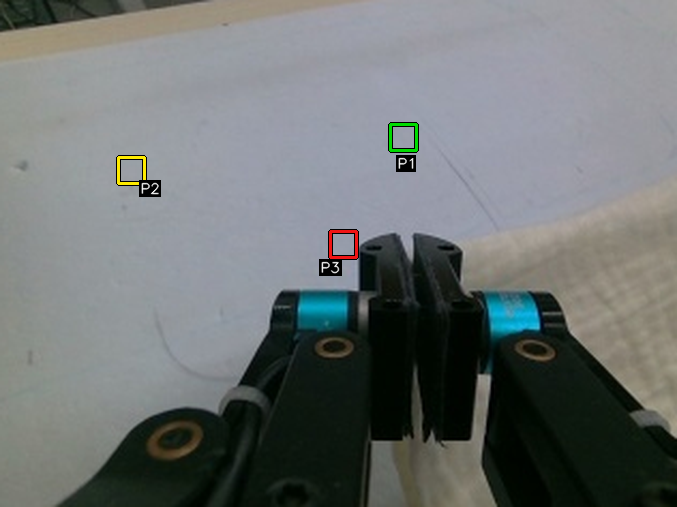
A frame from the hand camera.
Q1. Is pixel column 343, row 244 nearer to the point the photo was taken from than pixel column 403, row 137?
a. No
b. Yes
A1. b

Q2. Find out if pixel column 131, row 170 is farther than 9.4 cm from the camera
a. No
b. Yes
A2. b

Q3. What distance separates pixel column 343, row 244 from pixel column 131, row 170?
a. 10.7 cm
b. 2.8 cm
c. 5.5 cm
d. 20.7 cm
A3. a

